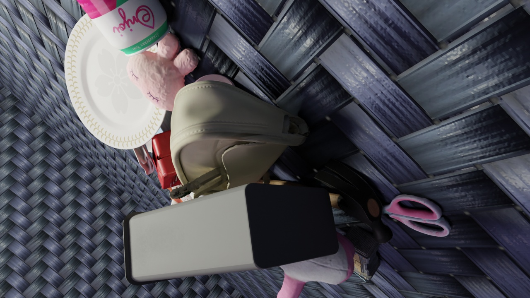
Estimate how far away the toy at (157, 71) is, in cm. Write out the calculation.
Endpoints: (192, 49), (149, 100)
Real size ≈ 10.0 cm
Size in the image = √((192 − 149)² + (100 − 49)²) = 67 px
Focal length ≈ 380 px
Distance = focal length × real size / size in the image = 380 × 10.0 / 67 = 56.7 cm
